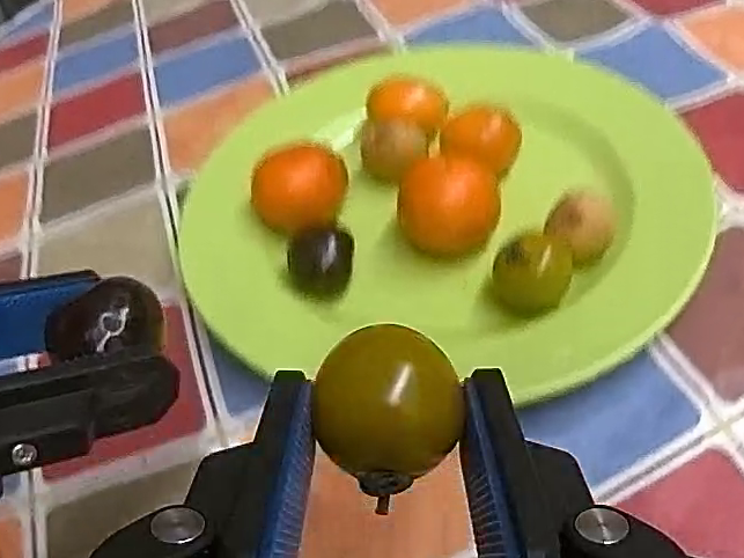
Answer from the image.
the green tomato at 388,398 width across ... 2.7 centimeters.
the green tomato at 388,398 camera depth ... 11.1 centimeters.
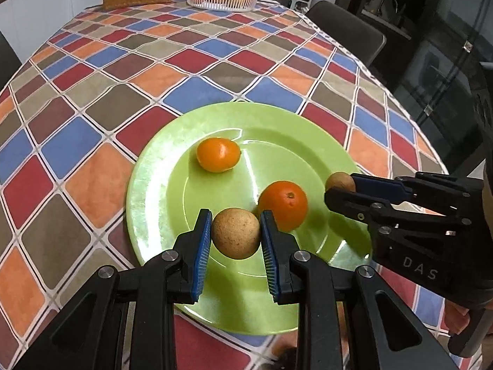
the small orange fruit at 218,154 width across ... 3.8 centimeters.
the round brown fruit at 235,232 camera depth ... 10.3 centimeters.
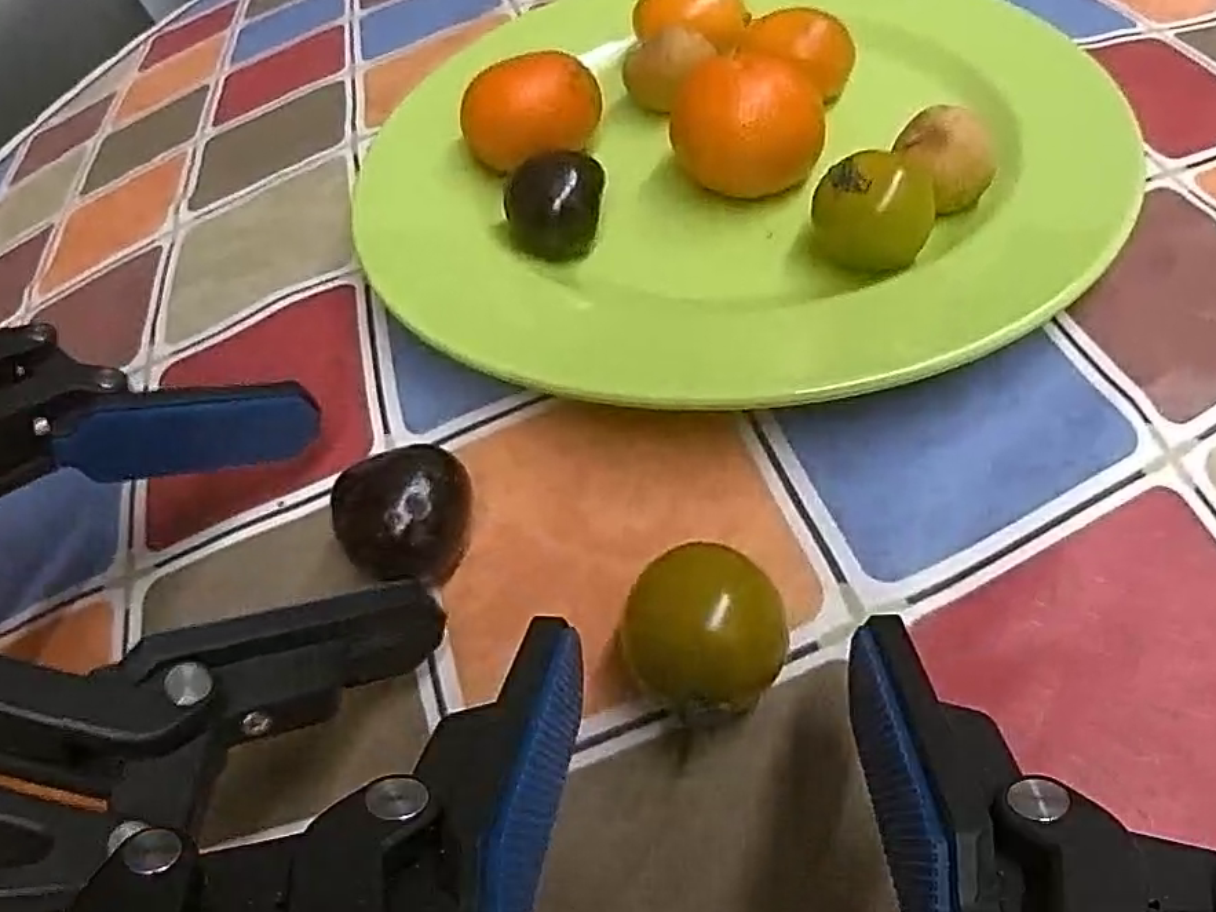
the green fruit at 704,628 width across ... 2.7 centimeters.
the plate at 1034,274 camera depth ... 17.1 centimeters.
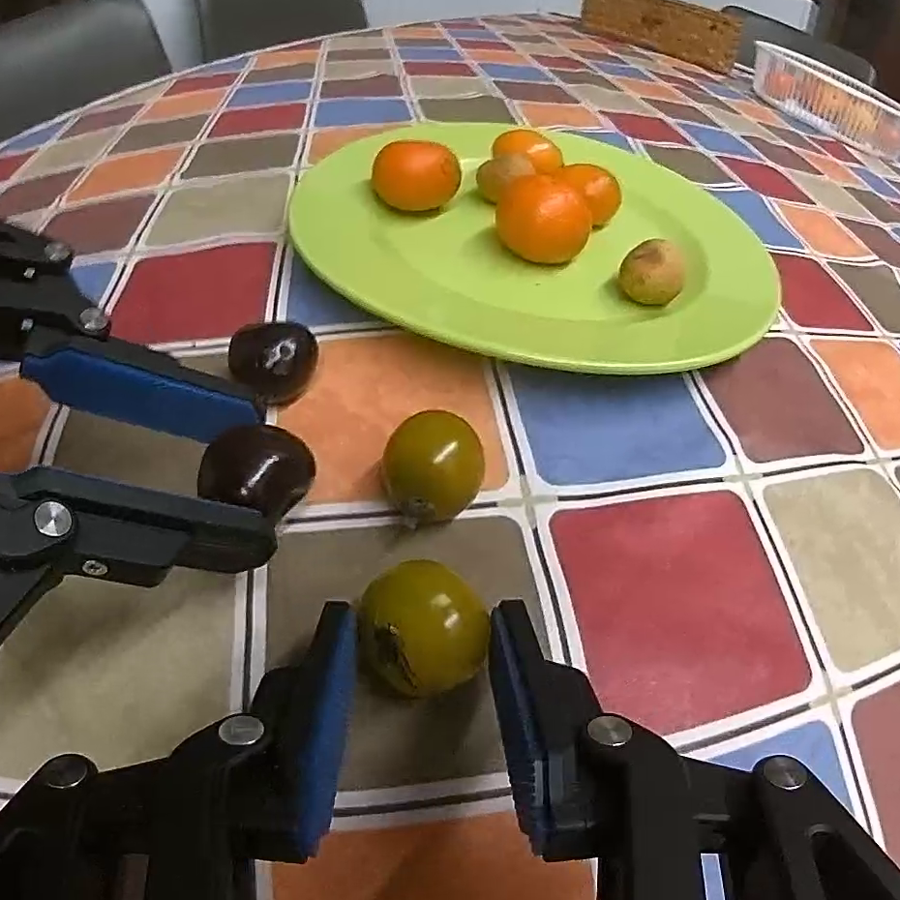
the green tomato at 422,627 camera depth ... 11.4 centimeters.
